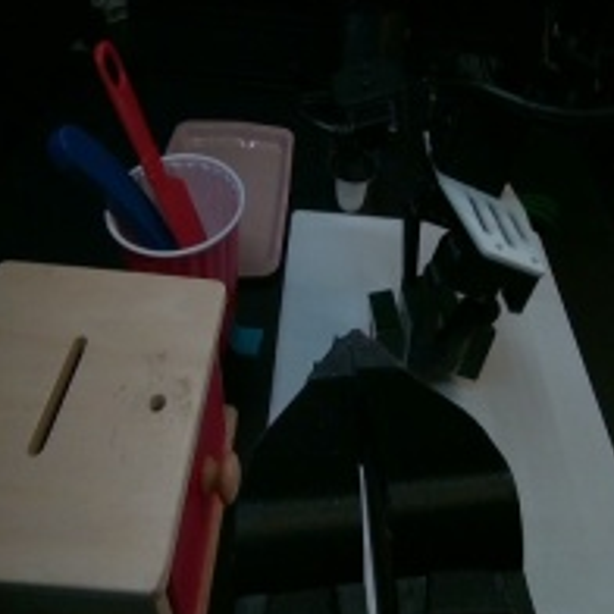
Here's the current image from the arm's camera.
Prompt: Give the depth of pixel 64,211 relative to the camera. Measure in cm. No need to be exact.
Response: 50 centimetres

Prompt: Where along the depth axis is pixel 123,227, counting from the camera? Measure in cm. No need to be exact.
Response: 35 centimetres

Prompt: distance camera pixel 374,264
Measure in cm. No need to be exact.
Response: 46 centimetres

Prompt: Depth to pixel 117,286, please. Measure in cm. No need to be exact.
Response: 30 centimetres

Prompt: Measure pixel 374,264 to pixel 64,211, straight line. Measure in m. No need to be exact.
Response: 0.31 metres

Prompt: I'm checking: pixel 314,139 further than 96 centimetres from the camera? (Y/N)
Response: N

